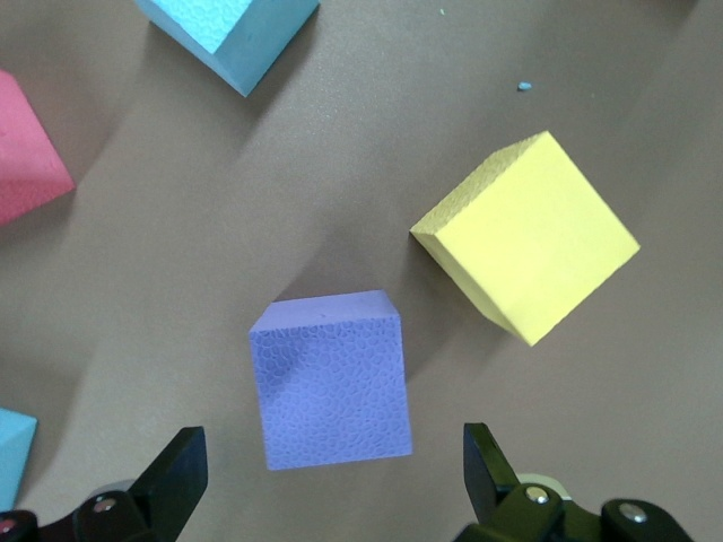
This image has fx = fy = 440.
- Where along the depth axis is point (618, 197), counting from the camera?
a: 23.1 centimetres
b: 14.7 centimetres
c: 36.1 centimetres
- a: 23.1 centimetres
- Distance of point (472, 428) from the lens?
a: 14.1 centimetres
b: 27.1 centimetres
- a: 14.1 centimetres
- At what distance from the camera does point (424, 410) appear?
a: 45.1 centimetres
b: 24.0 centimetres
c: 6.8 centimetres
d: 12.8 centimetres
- b: 24.0 centimetres
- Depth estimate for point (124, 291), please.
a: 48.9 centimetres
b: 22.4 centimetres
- b: 22.4 centimetres
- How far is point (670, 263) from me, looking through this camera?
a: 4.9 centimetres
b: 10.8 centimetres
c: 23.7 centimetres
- c: 23.7 centimetres
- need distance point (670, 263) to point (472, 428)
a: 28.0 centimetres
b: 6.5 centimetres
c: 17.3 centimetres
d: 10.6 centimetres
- c: 17.3 centimetres
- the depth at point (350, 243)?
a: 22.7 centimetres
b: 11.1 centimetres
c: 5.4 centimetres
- a: 22.7 centimetres
